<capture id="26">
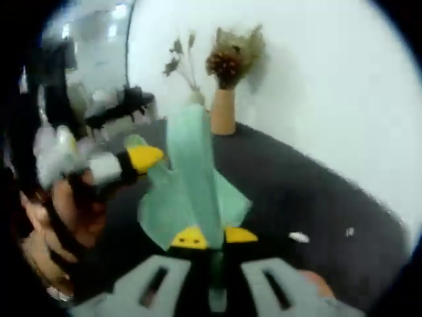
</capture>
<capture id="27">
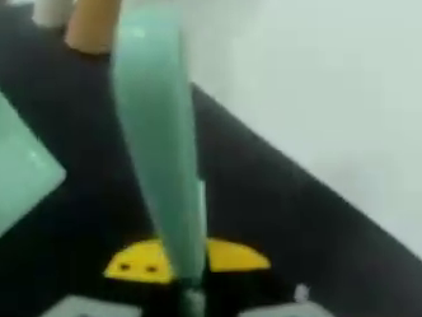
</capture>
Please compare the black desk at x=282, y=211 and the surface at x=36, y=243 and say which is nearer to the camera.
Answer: the surface at x=36, y=243
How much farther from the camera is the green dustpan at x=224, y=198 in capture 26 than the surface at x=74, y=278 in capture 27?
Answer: 5.9 cm
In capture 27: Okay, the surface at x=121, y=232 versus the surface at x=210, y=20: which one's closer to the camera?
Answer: the surface at x=121, y=232
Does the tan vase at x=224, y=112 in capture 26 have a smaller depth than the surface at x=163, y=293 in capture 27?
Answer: no
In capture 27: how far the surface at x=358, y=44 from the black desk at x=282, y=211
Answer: 23.9 cm
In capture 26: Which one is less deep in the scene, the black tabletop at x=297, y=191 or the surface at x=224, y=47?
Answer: the black tabletop at x=297, y=191
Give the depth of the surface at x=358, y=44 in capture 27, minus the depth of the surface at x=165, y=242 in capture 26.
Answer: 15.2 cm
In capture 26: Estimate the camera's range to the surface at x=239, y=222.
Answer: 20.3 cm
